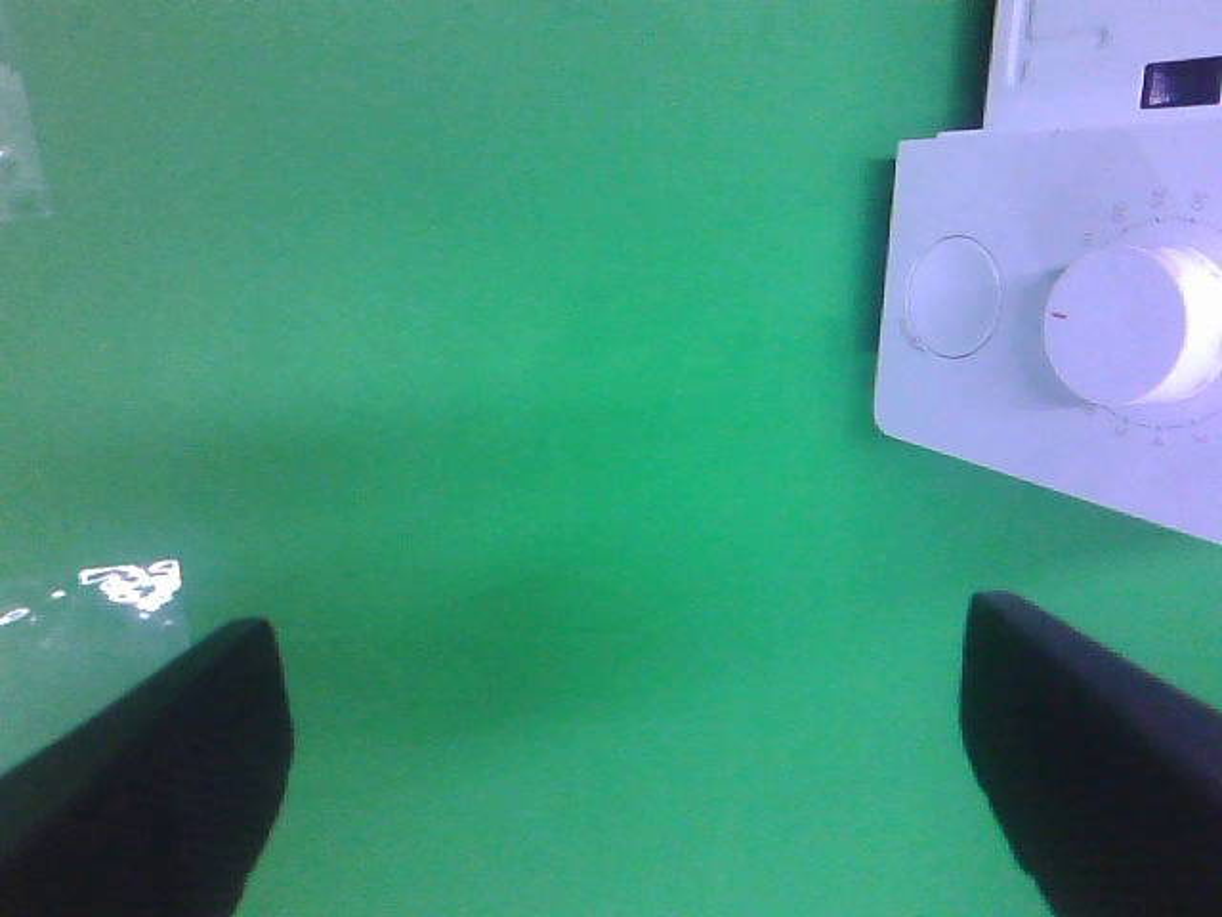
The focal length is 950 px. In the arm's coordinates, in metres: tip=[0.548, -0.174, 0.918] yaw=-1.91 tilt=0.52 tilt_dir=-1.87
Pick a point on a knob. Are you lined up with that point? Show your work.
Knob: at (1135, 310)
Where the gripper would land: (308, 373)
Error right in the picture ≈ 0.149 m
Error up in the picture ≈ 0.024 m
Picture right, in the arm's axes = (cos(yaw), sin(yaw)) = (cos(-1.91), sin(-1.91)) = (-0.333, -0.943)
Picture up, in the arm's axes = (-sin(yaw), cos(yaw)) = (0.943, -0.333)
Move = error right × picture right + error up × picture up = 0.149 × (-0.333, -0.943) + 0.024 × (0.943, -0.333) = (-0.027, -0.148) m
Target = tip + move = (0.548, -0.174) + (-0.027, -0.148) = (0.521, -0.322) m
Distance to move = √((-0.027)² + (-0.148)²) = 0.150 m
Lined up (within 0.02 m)? 0.150 ≥ 0.02, so no
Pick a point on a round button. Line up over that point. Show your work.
Round button: at (951, 304)
Where the gripper would land: (308, 373)
Error right in the picture ≈ 0.166 m
Error up in the picture ≈ 0.011 m
Picture right, in the arm's axes = (cos(yaw), sin(yaw)) = (cos(-1.91), sin(-1.91)) = (-0.333, -0.943)
Picture up, in the arm's axes = (-sin(yaw), cos(yaw)) = (0.943, -0.333)
Move = error right × picture right + error up × picture up = 0.166 × (-0.333, -0.943) + 0.011 × (0.943, -0.333) = (-0.045, -0.160) m
Target = tip + move = (0.548, -0.174) + (-0.045, -0.160) = (0.503, -0.334) m
Distance to move = √((-0.045)² + (-0.160)²) = 0.166 m
Already lined up (within 0.02 m)? 0.166 ≥ 0.02, so no
